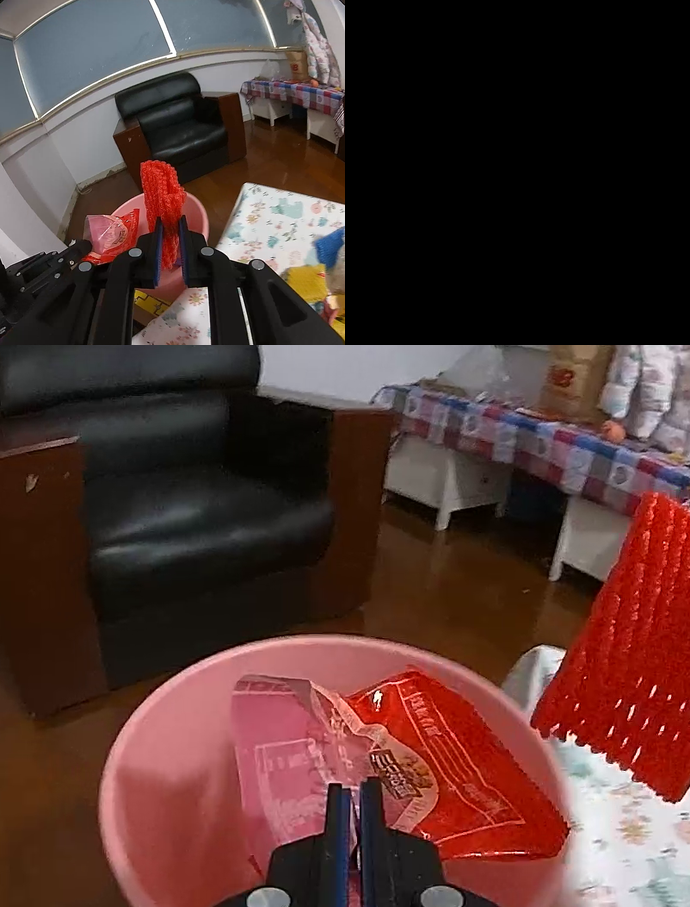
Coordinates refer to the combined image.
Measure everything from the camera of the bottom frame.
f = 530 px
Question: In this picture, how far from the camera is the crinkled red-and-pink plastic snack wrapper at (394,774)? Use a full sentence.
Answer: The camera is separated from the crinkled red-and-pink plastic snack wrapper at (394,774) by 15.3 centimeters.

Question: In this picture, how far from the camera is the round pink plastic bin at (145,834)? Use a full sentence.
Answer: The camera is separated from the round pink plastic bin at (145,834) by 23.1 centimeters.

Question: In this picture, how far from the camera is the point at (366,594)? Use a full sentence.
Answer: The camera is separated from the point at (366,594) by 141.2 centimeters.

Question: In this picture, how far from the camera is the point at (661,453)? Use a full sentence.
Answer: The camera is separated from the point at (661,453) by 156.5 centimeters.

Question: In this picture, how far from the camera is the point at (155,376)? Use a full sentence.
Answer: The camera is separated from the point at (155,376) by 125.3 centimeters.

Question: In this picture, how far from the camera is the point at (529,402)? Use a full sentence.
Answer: The camera is separated from the point at (529,402) by 185.1 centimeters.

